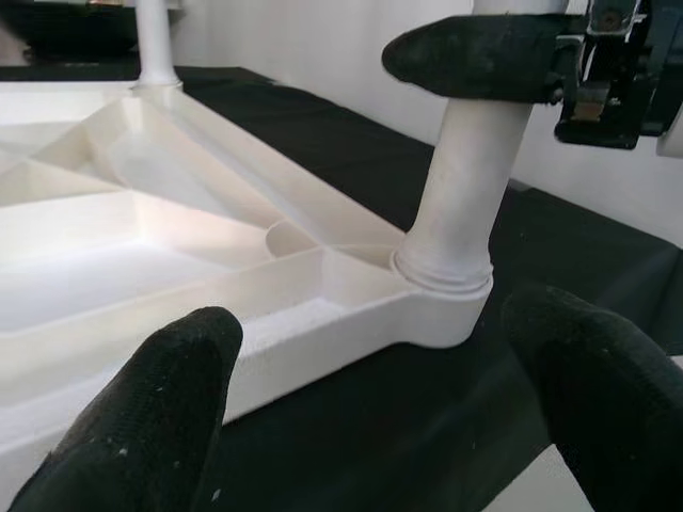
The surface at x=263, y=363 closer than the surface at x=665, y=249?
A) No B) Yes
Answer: B) Yes
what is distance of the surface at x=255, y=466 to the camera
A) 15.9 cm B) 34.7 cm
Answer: A) 15.9 cm
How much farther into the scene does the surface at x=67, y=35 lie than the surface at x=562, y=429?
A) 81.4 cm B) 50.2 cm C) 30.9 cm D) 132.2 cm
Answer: A) 81.4 cm
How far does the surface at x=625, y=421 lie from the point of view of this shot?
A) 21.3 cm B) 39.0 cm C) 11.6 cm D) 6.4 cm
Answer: D) 6.4 cm
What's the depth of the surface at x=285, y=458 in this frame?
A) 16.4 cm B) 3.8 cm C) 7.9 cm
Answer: A) 16.4 cm
